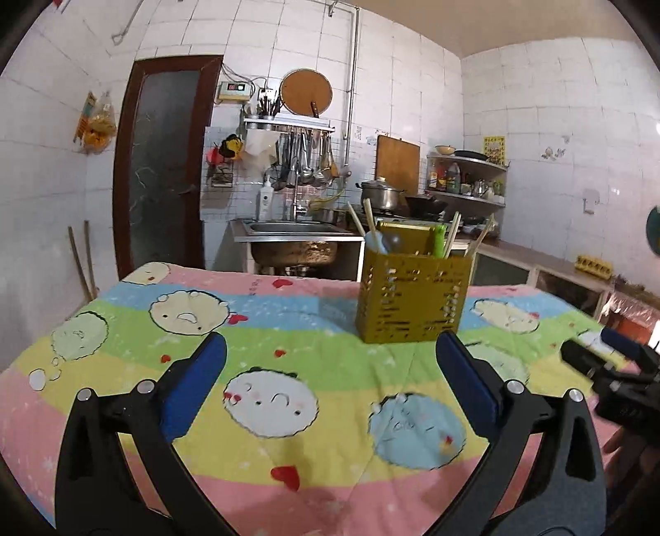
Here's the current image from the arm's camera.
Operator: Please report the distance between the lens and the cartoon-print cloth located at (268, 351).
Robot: Looks like 301 mm.
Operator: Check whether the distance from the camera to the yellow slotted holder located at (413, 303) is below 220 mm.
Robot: No
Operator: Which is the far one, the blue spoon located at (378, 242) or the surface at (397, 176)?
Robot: The surface at (397, 176), it's more distant.
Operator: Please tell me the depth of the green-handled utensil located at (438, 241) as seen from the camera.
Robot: 379 mm from the camera.
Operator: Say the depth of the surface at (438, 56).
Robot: Roughly 1763 mm.
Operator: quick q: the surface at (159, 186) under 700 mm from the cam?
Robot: No
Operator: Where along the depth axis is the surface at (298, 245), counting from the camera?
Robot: Depth: 1196 mm.
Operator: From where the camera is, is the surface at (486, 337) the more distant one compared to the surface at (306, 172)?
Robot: No
